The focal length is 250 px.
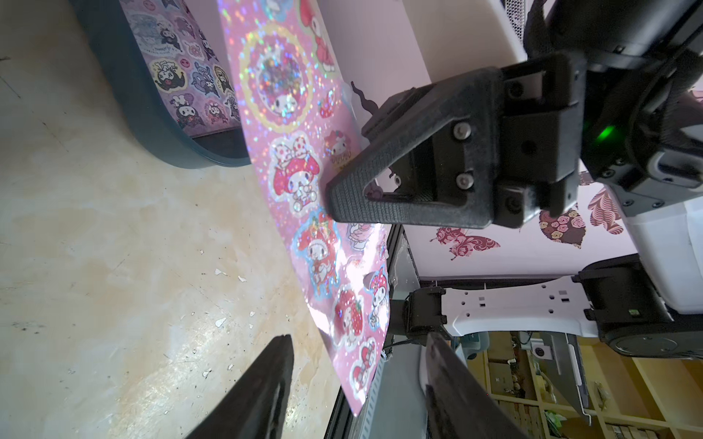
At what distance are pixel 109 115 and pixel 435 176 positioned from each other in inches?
9.03

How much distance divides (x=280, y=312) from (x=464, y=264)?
2.192 feet

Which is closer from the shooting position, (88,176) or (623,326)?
(88,176)

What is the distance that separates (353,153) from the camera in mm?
110

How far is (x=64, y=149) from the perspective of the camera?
6.08 inches

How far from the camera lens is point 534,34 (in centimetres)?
15.2

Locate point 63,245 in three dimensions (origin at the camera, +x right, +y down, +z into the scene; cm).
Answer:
(-17.7, 2.0, 14.9)

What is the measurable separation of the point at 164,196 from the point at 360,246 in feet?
0.596

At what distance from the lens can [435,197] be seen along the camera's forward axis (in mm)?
129

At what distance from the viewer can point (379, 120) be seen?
5.03 inches

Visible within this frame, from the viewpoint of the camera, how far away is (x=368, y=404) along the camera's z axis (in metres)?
0.440

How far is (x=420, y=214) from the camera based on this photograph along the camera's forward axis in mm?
110

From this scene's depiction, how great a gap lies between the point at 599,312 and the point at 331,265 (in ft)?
1.293

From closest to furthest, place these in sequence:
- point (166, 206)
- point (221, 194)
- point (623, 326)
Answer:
point (166, 206)
point (221, 194)
point (623, 326)

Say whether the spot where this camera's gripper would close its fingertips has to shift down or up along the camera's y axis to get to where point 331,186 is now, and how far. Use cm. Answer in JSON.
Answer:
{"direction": "up", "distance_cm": 5.9}

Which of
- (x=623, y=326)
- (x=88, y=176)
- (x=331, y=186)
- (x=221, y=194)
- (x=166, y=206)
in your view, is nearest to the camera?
(x=331, y=186)

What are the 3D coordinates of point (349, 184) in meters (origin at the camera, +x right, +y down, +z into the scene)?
(-0.002, -0.010, 0.098)

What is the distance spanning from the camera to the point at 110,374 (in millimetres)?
160

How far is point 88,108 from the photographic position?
0.167 metres

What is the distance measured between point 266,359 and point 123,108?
207 mm

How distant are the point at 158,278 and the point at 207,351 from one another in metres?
0.075

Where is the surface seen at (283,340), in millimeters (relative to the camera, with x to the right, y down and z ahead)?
(-25, 44, 88)

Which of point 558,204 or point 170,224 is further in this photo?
point 170,224

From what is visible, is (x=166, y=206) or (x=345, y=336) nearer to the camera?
(x=345, y=336)

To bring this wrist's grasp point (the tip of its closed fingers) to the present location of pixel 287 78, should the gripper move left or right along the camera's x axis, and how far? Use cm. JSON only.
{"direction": "left", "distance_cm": 2.2}

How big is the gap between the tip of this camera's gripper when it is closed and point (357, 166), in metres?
0.067

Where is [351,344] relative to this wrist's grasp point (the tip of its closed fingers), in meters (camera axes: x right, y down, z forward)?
(-0.001, 0.007, 0.017)
